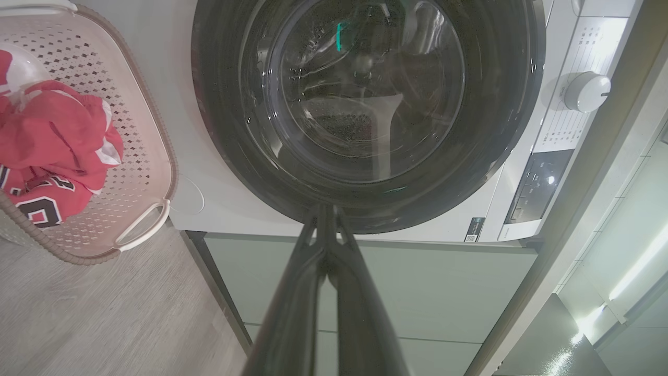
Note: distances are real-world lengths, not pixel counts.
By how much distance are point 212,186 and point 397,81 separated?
41.6cm

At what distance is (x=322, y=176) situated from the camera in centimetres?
48.9

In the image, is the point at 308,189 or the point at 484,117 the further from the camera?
the point at 308,189

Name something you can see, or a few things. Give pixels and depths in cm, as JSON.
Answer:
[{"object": "door", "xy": [365, 105], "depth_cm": 43.9}]

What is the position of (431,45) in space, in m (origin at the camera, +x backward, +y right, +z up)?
(-0.367, 0.141, 0.225)

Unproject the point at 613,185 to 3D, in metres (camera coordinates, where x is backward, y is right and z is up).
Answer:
(-0.430, 0.497, 0.024)

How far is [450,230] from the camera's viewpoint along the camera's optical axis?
1.755 feet

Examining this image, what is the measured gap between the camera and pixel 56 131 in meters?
0.28

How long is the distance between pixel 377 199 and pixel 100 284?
0.56 m

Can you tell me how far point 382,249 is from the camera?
1.979ft

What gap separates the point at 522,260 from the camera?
573 mm

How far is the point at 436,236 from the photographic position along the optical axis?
54.6 centimetres

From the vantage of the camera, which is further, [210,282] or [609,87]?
[210,282]

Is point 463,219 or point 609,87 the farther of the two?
point 463,219

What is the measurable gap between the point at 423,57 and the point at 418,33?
33 mm

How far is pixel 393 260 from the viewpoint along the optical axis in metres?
0.62

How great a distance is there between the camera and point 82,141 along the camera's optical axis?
11.91 inches

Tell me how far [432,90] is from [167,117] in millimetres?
464
